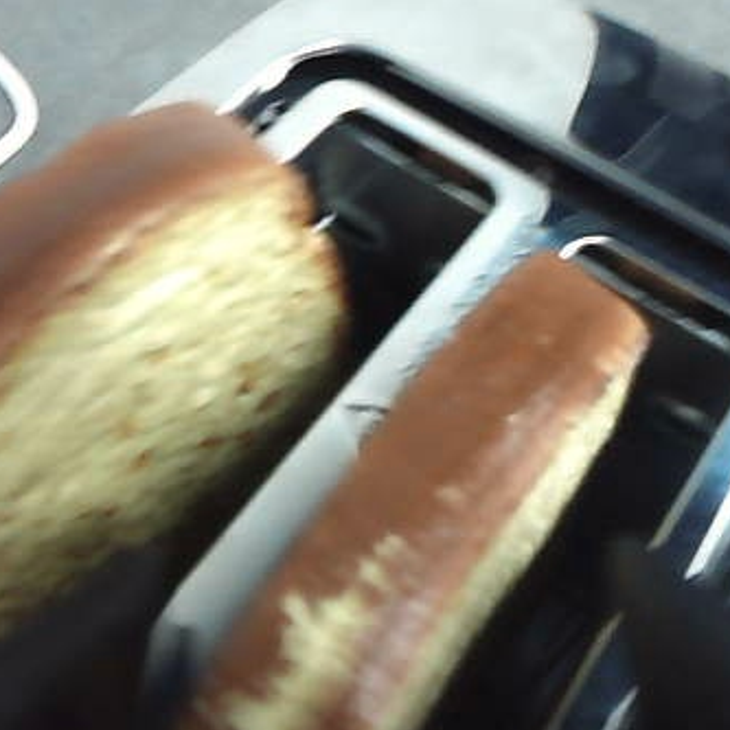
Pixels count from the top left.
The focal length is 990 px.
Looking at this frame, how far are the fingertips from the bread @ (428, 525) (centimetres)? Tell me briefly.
Roughly 2.1 centimetres.
